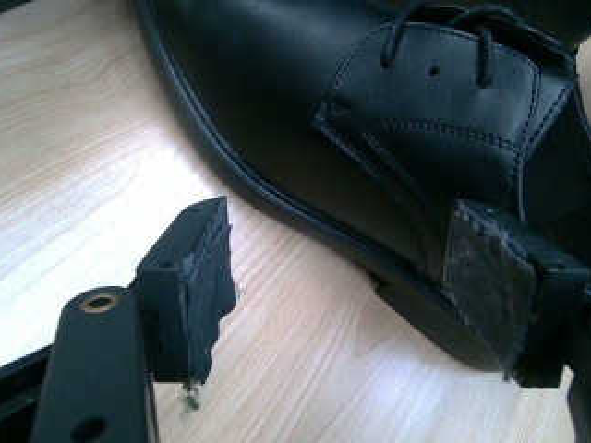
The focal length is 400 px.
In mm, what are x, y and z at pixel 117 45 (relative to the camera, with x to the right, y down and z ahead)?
(-89, -88, 199)

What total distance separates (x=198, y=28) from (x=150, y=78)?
0.039 m

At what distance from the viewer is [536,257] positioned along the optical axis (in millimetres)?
73

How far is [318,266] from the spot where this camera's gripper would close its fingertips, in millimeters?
83

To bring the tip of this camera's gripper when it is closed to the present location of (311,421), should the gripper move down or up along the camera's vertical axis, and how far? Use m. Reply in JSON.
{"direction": "down", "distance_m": 0.076}

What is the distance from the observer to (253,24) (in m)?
0.168

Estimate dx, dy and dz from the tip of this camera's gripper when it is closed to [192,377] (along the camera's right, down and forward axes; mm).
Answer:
(-31, 23, -36)

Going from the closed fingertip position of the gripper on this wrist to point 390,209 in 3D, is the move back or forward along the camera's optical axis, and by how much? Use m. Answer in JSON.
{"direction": "forward", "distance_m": 0.043}

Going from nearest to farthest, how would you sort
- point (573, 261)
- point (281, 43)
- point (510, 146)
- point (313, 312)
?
point (573, 261), point (510, 146), point (281, 43), point (313, 312)

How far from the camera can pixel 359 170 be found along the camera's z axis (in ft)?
0.506

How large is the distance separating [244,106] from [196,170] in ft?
0.132

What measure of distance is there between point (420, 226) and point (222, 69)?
0.347 feet

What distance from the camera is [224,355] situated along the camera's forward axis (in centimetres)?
16.4

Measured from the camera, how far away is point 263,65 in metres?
0.165

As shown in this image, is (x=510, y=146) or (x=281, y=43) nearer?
(x=510, y=146)

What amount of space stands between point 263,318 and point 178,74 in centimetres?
11.8

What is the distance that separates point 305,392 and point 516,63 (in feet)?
0.489

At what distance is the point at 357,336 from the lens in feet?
0.619

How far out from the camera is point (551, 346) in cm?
7.4

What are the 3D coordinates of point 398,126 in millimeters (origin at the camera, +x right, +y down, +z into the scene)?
(37, -34, 143)

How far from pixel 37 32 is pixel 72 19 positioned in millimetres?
18

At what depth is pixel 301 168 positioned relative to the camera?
0.556ft

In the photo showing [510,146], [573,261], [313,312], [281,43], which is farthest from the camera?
[313,312]

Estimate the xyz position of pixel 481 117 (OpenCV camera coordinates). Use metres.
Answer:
(0.062, -0.035, 0.133)

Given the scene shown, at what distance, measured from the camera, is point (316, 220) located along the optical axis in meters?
0.183

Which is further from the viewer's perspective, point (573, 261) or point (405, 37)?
point (405, 37)

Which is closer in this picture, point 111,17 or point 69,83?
point 69,83
